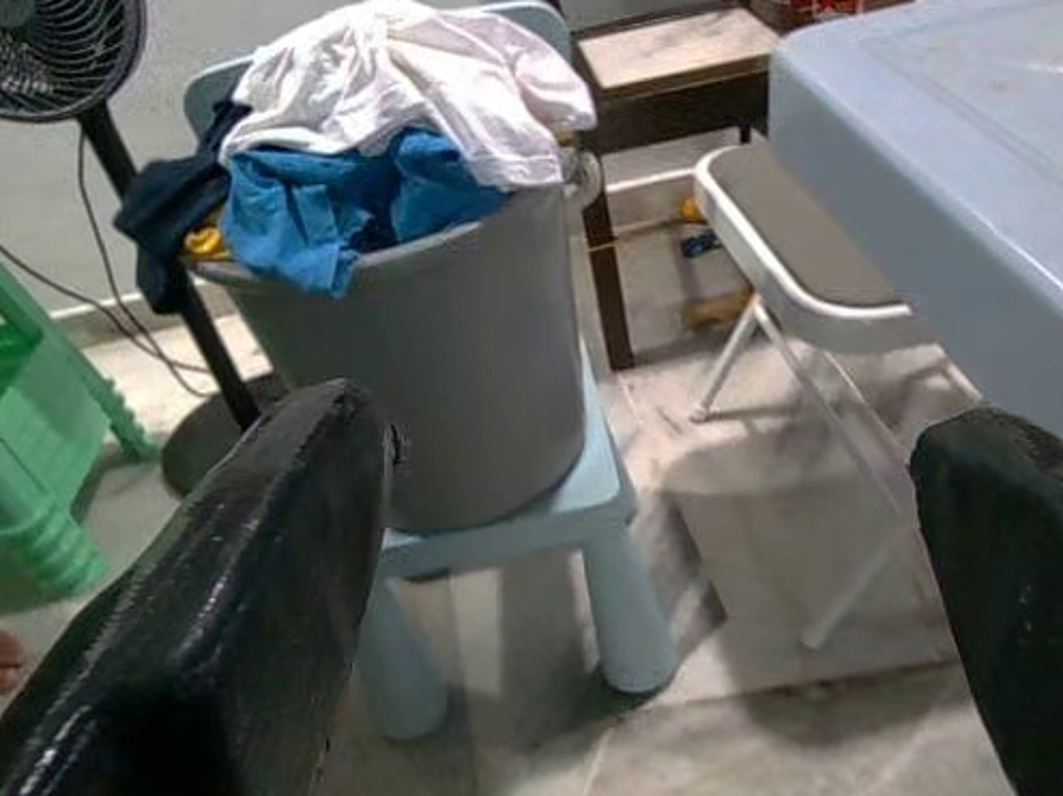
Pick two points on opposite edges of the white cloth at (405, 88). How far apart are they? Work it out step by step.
Real span: about 25.3 cm
Opposite edges: (246, 75), (592, 104)
Apparent span = sqrt((592 - 246)^2 + (104 - 75)^2) = 347 px
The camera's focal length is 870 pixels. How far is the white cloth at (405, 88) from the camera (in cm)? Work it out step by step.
Distance from the camera = focal length * real span / apparent span = 870 * 25.3 / 347 = 63.4 cm
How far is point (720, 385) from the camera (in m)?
1.291
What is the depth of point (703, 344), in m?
1.477
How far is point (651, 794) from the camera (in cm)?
90.9
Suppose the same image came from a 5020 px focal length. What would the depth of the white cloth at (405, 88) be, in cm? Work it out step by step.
Distance from the camera = focal length * real span / apparent span = 5020 * 25.3 / 347 = 366.0 cm
